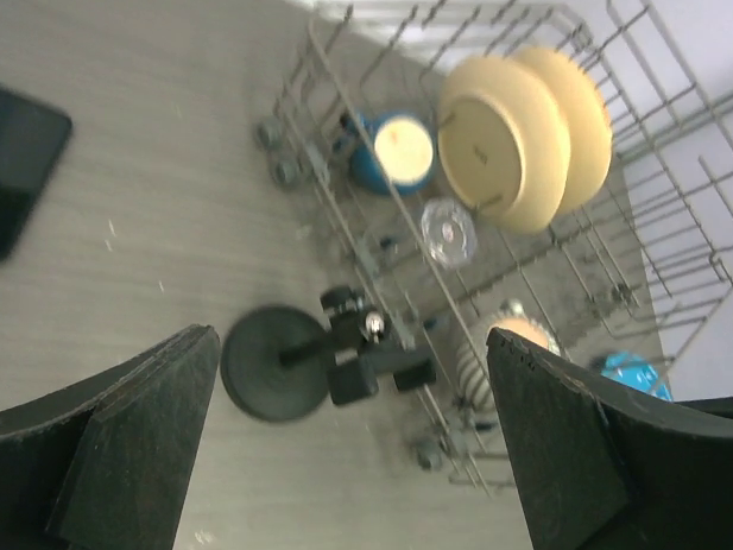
1. Does the blue cup at (391, 151) lie beyond 85 centimetres of the camera?
no
2. depth from camera for the phone at (13, 168)
37.2 centimetres
3. please estimate depth for the stand at (275, 373)
42.0 centimetres
4. Say which is nearer to the lens: the point at (95, 381) or the point at (569, 321).
the point at (95, 381)
5. What's the length of the vector from the blue cup at (391, 151) to the stand at (275, 373)?
23.5 centimetres
6. Next: the point at (663, 317) or the point at (456, 130), which is closer to the camera?
the point at (456, 130)
7. Need to know the nearer one: the point at (139, 348) or the point at (33, 425).
the point at (33, 425)
